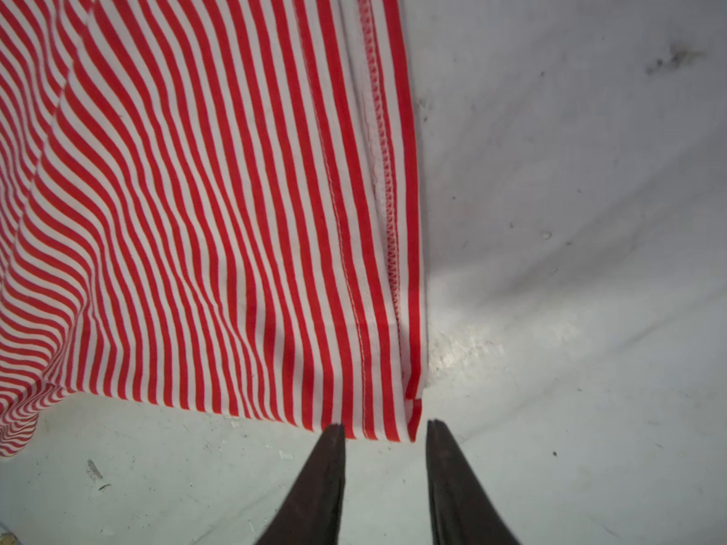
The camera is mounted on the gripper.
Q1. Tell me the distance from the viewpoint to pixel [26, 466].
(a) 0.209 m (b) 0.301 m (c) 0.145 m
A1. (b) 0.301 m

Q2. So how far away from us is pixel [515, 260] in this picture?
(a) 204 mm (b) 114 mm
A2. (b) 114 mm

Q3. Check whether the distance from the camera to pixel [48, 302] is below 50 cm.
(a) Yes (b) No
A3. (a) Yes

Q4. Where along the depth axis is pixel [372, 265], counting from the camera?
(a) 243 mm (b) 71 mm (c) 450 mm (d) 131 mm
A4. (d) 131 mm

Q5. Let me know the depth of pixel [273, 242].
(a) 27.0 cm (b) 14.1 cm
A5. (b) 14.1 cm

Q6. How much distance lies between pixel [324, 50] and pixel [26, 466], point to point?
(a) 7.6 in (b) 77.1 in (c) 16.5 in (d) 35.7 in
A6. (c) 16.5 in

